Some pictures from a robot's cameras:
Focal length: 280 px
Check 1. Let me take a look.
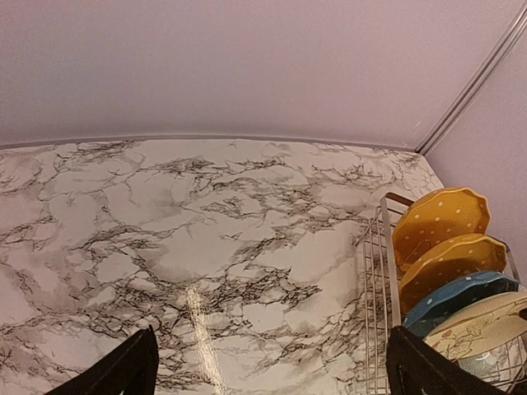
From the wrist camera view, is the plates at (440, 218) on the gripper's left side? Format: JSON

{"answer": false}

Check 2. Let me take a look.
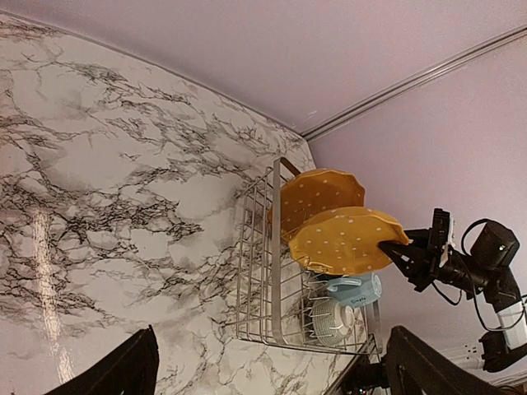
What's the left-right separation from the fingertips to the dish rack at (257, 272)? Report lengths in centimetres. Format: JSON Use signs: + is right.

{"right_cm": -2.2}

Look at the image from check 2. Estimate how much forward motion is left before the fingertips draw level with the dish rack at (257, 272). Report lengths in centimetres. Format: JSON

{"answer_cm": 32.5}

